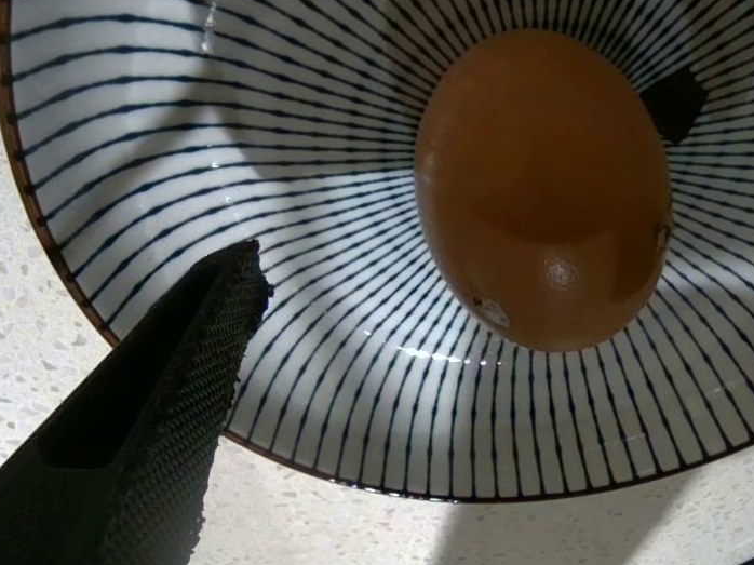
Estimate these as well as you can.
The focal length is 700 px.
Width-wise, the glossy pinkish-brown egg comes in at 41 mm.
The camera's distance to the striped bowl comes out to 126 mm.
The glossy pinkish-brown egg sits 103 mm from the camera.
